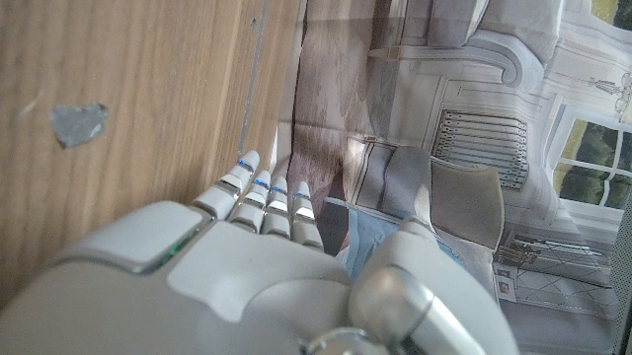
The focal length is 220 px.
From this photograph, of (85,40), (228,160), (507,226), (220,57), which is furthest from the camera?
(507,226)

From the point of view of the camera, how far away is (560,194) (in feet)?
1.693

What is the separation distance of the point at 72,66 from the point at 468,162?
0.605 m

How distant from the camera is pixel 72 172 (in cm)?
9.2

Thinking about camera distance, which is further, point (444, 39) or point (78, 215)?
point (444, 39)

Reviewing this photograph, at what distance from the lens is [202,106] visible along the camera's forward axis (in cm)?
18.5

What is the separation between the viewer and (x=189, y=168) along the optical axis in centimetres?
18.2

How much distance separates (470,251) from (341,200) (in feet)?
1.119

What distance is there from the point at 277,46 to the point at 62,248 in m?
0.403

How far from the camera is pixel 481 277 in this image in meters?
0.517

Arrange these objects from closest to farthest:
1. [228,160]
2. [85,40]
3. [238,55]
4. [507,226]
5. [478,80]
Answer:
[85,40] < [238,55] < [228,160] < [478,80] < [507,226]

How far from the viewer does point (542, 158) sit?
0.495 m

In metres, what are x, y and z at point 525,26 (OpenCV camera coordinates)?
(0.436, -0.296, 0.446)

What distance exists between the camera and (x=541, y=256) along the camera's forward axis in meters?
0.502

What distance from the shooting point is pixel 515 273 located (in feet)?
1.728

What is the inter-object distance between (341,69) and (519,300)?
66.1cm

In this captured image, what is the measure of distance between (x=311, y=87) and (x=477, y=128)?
0.382 meters

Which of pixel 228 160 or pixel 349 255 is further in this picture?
pixel 349 255

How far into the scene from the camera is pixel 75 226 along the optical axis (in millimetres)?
97

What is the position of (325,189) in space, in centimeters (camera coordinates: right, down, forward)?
(3.3, 1.6, 52.3)

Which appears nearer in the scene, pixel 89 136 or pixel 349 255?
pixel 89 136

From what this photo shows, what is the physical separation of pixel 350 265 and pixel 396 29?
491mm

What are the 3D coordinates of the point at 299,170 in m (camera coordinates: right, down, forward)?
(-0.030, -0.030, 0.552)
